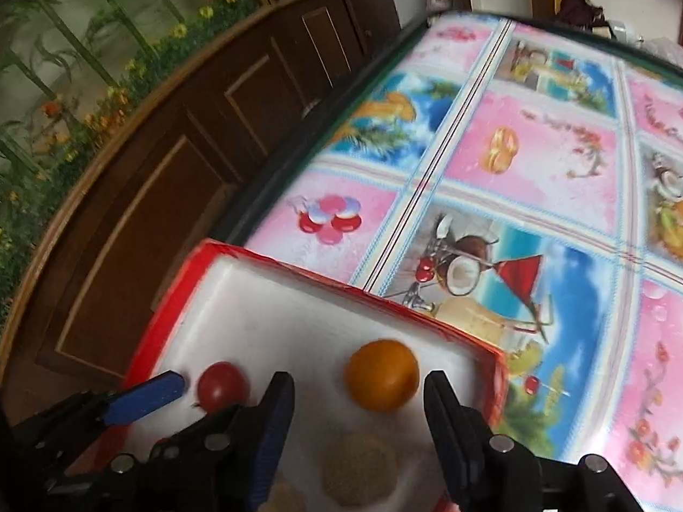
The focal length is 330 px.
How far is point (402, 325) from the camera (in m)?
0.17
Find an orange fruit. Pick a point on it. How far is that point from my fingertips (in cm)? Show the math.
Where the fingertips would meet: pixel (359, 389), depth: about 12.9 cm
Orange fruit: pixel (383, 376), depth: about 13.5 cm
Forward = object depth - fingertip depth = 13.5 - 12.9 = 0.6 cm
Right of the fingertips: about 1.0 cm
Down from the fingertips: about -0.4 cm
Distance = sqrt(forward^2 + right^2 + down^2) = sqrt(0.6^2 + 1.0^2 + (-0.4)^2) = 1.2 cm
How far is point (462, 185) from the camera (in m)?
0.20
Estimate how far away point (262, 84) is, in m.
0.89
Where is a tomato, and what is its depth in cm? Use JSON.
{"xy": [221, 388], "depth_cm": 16.1}
